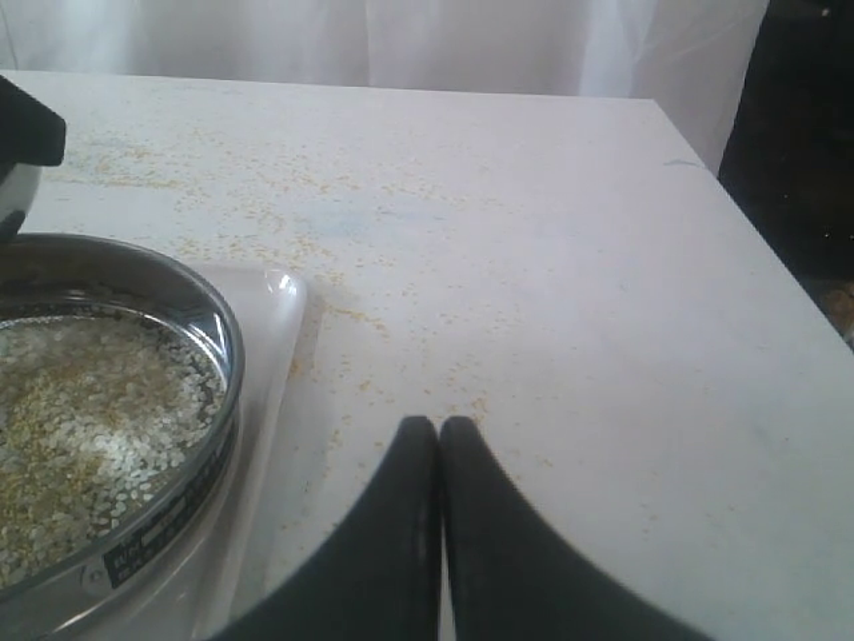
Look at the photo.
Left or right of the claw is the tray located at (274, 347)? left
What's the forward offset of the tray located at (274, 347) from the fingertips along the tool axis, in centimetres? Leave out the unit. 22.7
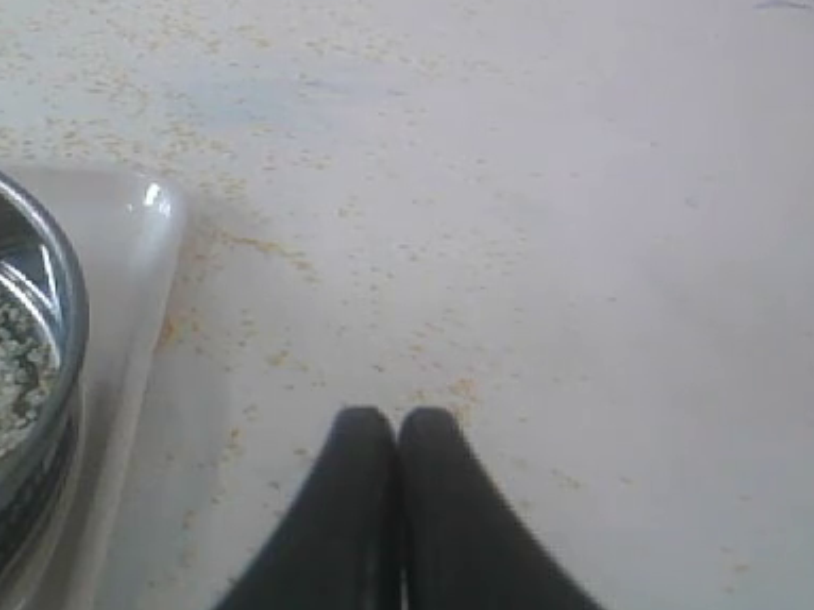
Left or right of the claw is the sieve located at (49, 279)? left
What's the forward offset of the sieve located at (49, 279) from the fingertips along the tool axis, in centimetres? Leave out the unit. 18.6
